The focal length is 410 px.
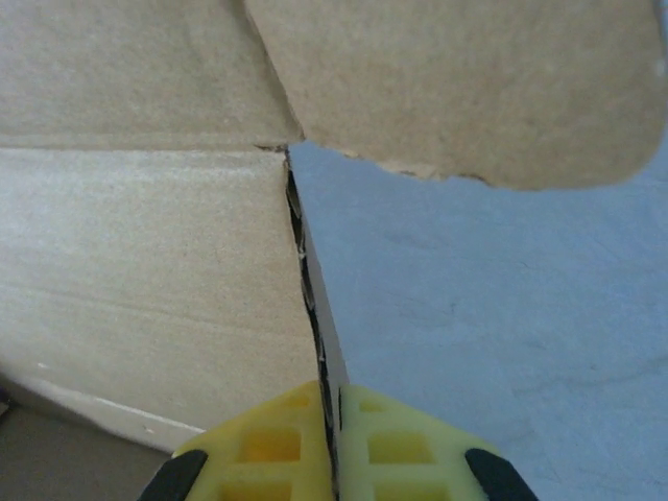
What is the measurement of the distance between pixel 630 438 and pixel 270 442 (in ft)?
0.755

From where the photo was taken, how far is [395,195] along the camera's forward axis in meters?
0.353

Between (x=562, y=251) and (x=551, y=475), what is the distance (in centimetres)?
15.0

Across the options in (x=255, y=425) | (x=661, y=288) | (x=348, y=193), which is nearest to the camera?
(x=255, y=425)

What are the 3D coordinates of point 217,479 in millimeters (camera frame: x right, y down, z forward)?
(-16, 32, 57)

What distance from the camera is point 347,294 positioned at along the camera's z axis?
29.9 cm

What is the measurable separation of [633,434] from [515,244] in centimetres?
13.5

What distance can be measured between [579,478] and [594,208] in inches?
7.64

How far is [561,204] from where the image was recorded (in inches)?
12.43

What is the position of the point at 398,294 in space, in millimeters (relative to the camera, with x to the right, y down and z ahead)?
(49, 30, 292)

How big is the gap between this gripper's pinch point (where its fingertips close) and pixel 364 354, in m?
0.181

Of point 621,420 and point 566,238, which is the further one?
point 566,238

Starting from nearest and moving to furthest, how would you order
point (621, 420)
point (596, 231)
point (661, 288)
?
point (621, 420) → point (661, 288) → point (596, 231)

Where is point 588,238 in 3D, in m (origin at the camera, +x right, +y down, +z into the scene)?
(0.187, -0.010, 0.293)

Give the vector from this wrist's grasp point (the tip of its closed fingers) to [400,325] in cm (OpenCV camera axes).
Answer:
(4.7, 1.4, 18.5)

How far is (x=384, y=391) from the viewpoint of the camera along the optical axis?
0.252 meters

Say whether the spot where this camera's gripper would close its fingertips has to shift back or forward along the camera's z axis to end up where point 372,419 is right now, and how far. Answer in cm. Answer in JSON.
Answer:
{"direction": "back", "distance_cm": 1.9}

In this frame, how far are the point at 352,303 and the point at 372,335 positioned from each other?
0.097 ft

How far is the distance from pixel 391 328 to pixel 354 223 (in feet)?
0.330

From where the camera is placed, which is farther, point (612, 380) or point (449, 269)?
point (449, 269)

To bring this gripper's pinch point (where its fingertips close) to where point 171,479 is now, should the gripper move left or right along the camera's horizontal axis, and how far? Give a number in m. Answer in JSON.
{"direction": "left", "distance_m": 0.024}

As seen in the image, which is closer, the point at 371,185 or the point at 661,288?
the point at 661,288

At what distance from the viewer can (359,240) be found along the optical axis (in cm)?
32.9

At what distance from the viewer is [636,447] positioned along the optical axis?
8.31 inches

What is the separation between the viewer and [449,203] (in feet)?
1.106

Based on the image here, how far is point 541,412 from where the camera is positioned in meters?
0.229

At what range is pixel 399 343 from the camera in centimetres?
26.9
